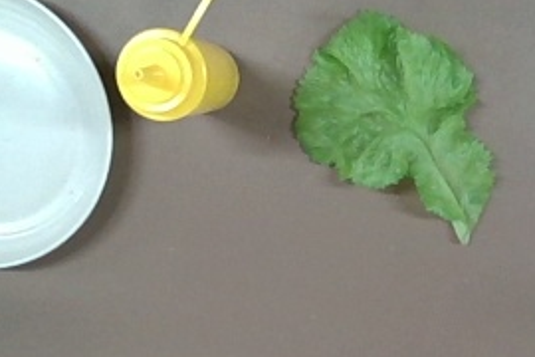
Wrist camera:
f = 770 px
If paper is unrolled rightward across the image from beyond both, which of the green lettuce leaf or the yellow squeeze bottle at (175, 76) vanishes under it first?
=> the yellow squeeze bottle
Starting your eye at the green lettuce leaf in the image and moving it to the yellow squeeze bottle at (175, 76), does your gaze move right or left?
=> left
